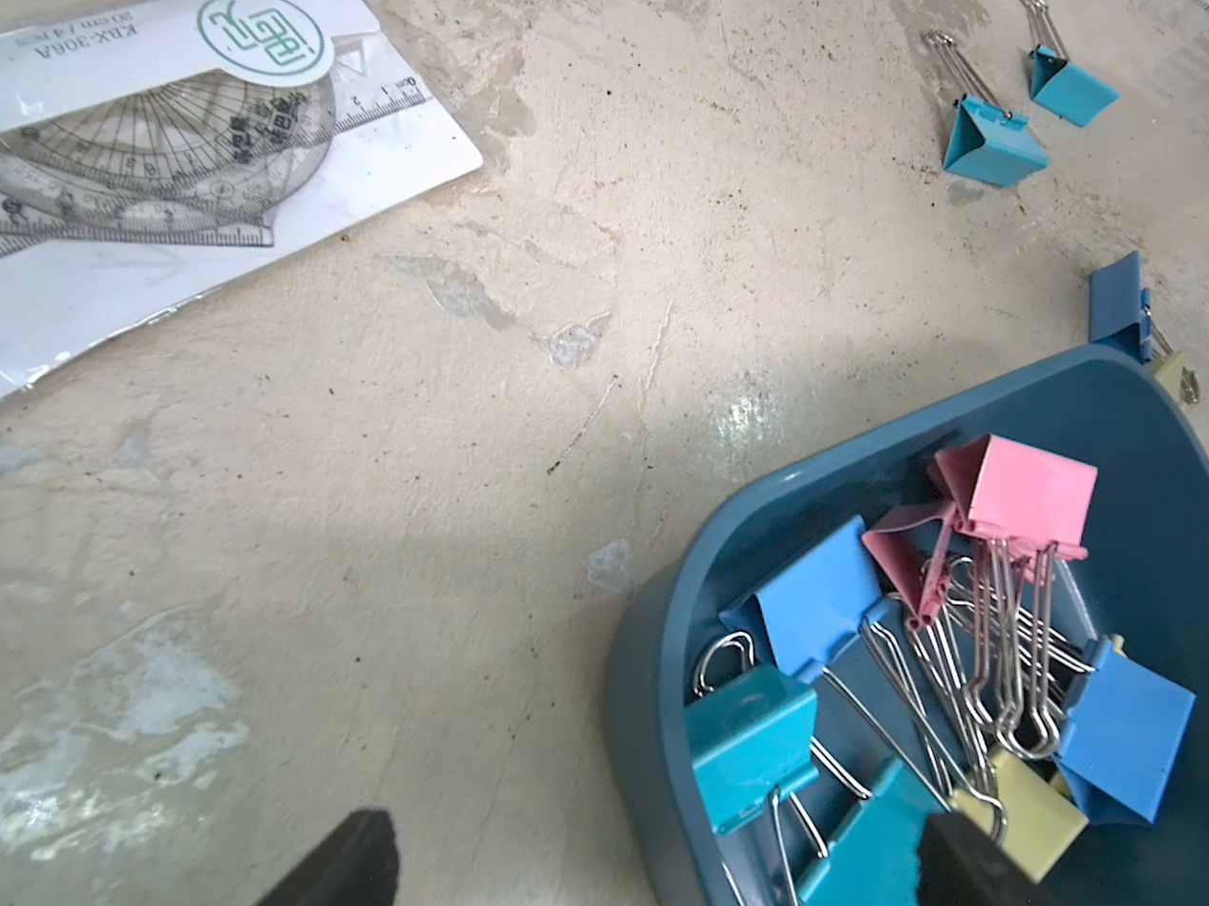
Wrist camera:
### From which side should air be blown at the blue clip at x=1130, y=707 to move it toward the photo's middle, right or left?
Right

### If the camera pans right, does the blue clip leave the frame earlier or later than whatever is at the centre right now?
Later

